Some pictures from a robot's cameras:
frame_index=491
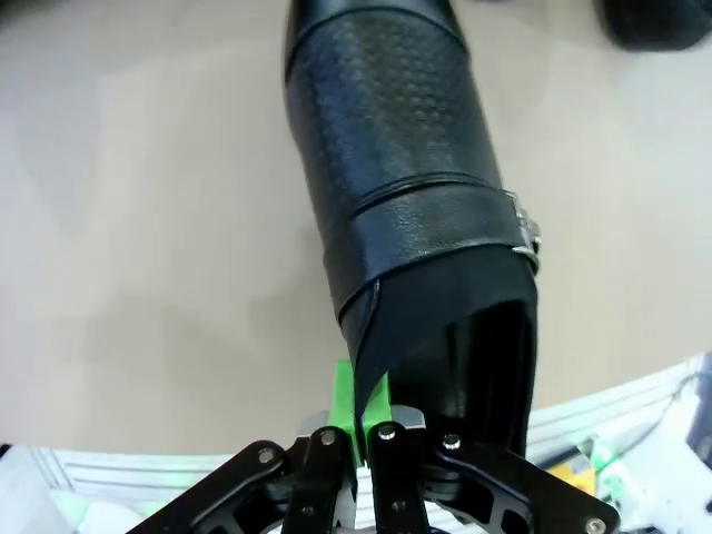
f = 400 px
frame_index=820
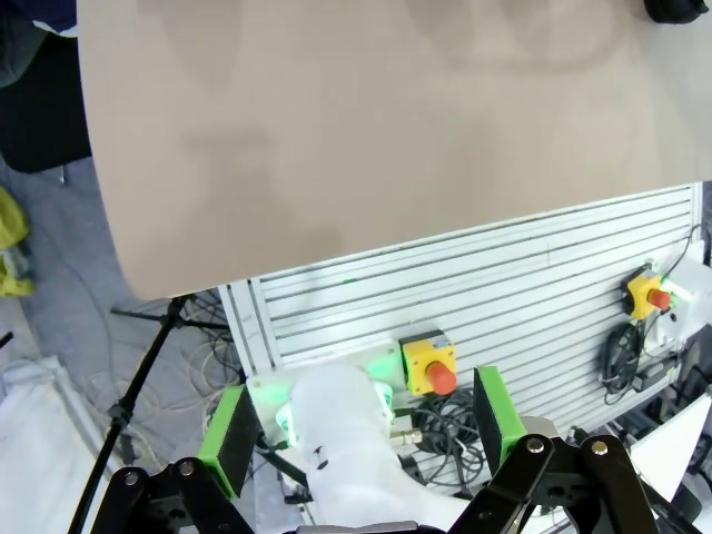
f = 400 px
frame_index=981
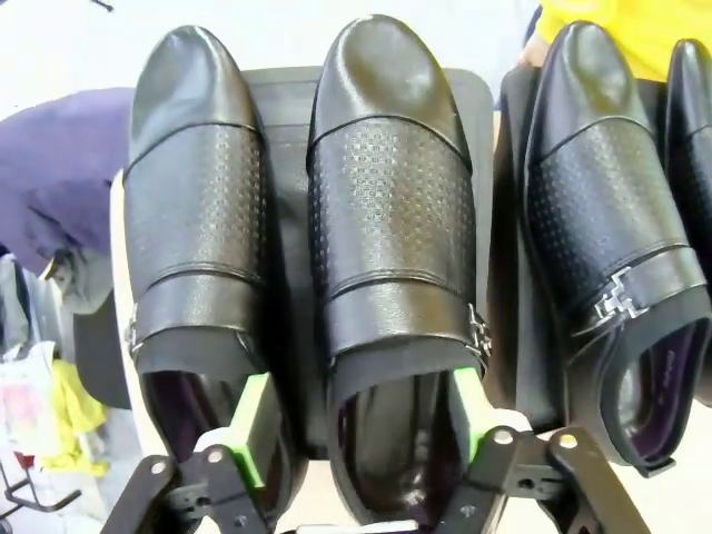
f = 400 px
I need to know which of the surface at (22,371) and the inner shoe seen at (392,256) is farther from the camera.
the surface at (22,371)
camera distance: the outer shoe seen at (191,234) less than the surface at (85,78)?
yes
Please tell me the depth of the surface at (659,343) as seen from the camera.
approximately 20 centimeters
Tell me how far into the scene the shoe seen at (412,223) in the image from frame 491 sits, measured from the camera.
approximately 11 centimeters
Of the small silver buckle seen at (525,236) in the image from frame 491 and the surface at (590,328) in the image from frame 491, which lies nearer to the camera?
the small silver buckle seen at (525,236) in the image from frame 491
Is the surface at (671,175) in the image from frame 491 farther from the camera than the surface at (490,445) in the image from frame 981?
yes
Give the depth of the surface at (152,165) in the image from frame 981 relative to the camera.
approximately 18 centimeters
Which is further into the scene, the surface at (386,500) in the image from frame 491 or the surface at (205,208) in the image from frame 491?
the surface at (205,208) in the image from frame 491
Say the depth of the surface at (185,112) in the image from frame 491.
approximately 21 centimeters
